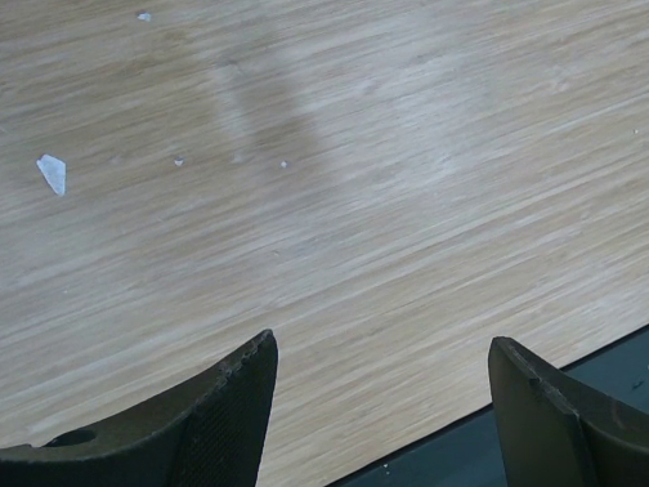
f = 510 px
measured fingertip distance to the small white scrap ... 0.156 m
